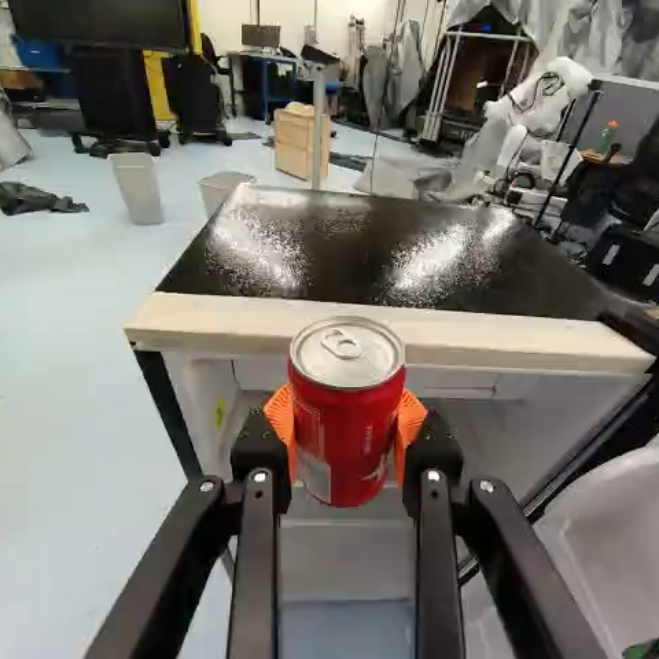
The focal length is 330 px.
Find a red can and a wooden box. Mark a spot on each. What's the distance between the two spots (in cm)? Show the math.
Red can: at (341, 463), depth ≈ 17.5 cm
Wooden box: at (295, 122), depth ≈ 303.1 cm
Offset in the image plane ≈ 216.4 cm
Depth offset = 303.1 - 17.5 = 285.6 cm
Distance = sqrt(offset in the image plane^2 + depth offset^2) = sqrt(216.4^2 + 285.6^2) = 358.3 cm
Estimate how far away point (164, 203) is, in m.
2.550
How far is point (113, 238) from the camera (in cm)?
202.3
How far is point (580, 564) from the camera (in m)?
0.299
